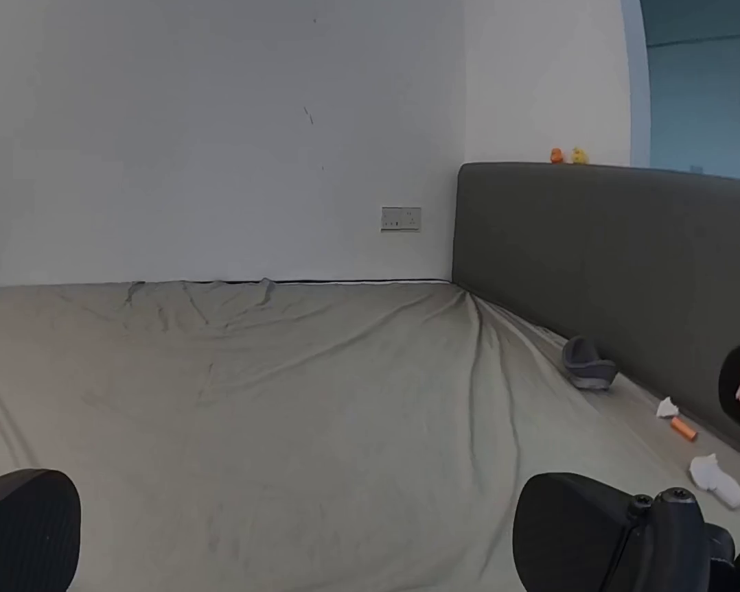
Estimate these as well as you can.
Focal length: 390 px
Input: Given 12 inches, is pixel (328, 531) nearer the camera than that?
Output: no
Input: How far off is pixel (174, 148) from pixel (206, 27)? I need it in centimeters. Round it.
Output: 49
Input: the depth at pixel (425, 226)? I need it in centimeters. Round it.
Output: 164
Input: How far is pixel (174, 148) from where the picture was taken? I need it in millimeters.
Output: 1229
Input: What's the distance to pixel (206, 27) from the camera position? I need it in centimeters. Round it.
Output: 113
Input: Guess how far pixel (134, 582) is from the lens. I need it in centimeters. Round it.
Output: 30
